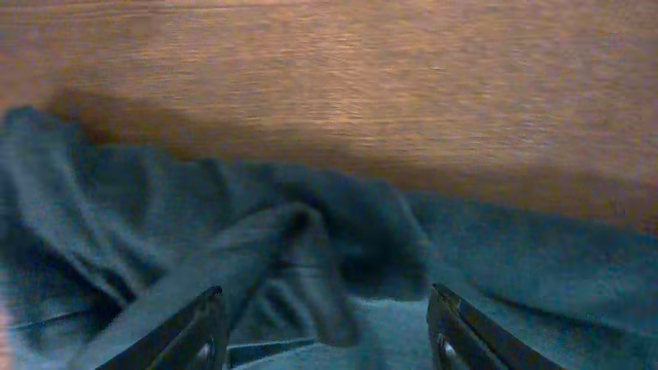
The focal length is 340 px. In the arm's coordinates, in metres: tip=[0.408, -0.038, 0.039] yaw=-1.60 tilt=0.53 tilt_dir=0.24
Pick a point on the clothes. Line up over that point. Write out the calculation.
Clothes: at (298, 256)
Where the gripper would land: (334, 289)
Gap right in the image ≈ -0.012 m
Gap up in the image ≈ 0.011 m
Image right, in the arm's axes = (cos(yaw), sin(yaw)) = (cos(-1.60), sin(-1.60)) = (-0.029, -1.000)
Image up, in the arm's axes = (-sin(yaw), cos(yaw)) = (1.000, -0.029)
Move = gap right × image right + gap up × image up = -0.012 × (-0.029, -1.000) + 0.011 × (1.000, -0.029) = (0.011, 0.012) m
New position = tip + move = (0.408, -0.038) + (0.011, 0.012) = (0.419, -0.026) m
Length of the move = √(0.011² + 0.012²) = 0.016 m
Already lined up (within 0.02 m)? 0.016 < 0.02, so yes
